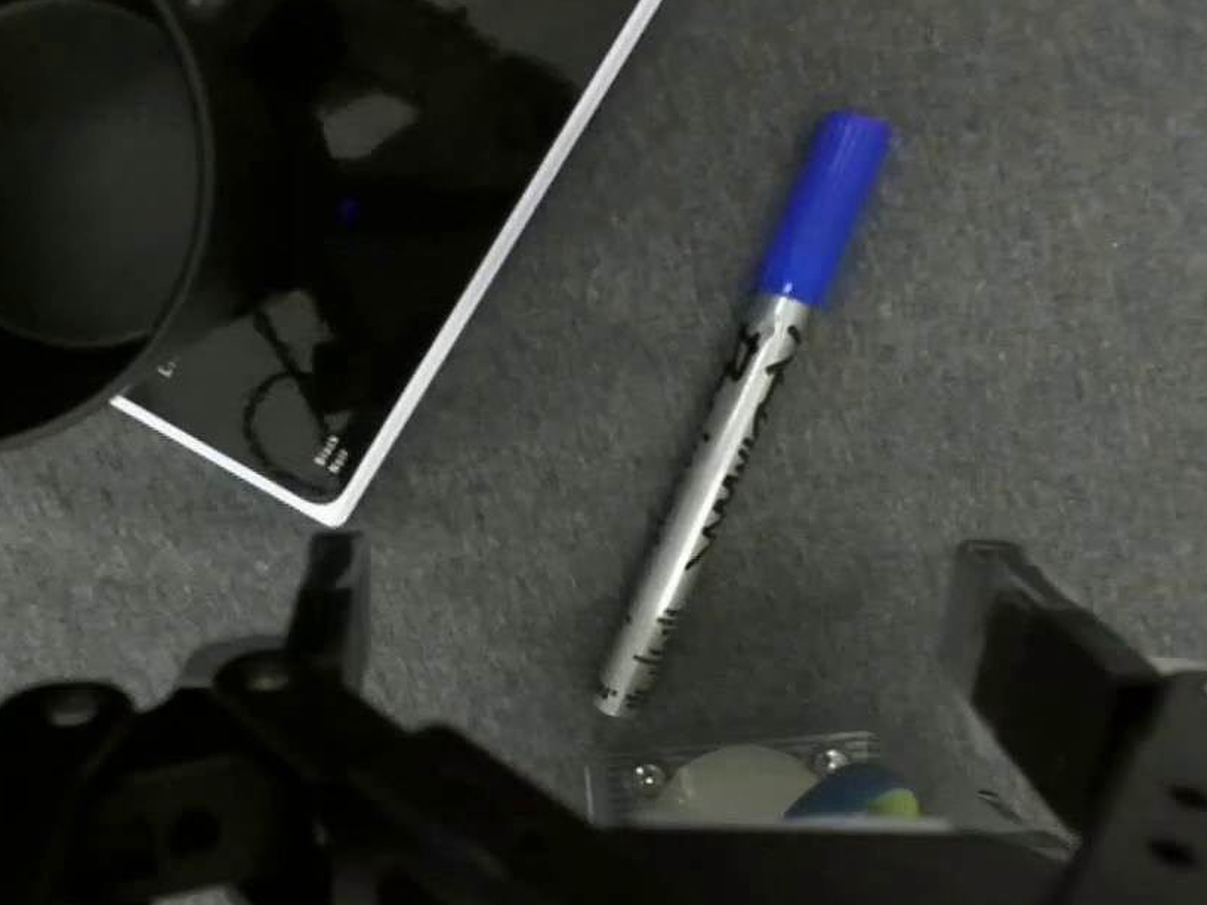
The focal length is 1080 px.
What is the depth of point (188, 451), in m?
0.284
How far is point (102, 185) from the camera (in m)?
0.222
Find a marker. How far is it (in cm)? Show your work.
Pixel: (851, 136)
Edge pixels: (614, 715), (862, 115)
Size in the image = √((862 − 614)² + (715 − 115)²) = 649 px
Actual size ≈ 16.3 cm
Depth = focal length × actual size ÷ size in the image = 1080 × 16.3 ÷ 649 = 27.1 cm
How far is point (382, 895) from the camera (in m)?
0.095
